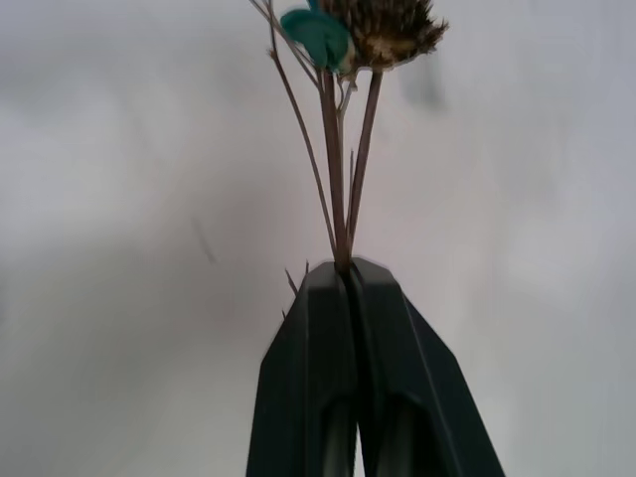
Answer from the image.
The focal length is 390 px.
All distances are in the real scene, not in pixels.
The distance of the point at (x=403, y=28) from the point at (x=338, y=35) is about 1.8 cm.
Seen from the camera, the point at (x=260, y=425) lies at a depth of 6.0 cm.
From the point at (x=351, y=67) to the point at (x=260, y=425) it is 8.2 cm.
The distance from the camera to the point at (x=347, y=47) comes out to 9.3 cm.
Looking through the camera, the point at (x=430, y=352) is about 6.6 cm away.
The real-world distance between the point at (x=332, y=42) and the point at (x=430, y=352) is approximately 7.2 cm.
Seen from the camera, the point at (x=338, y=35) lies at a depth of 9.1 cm.
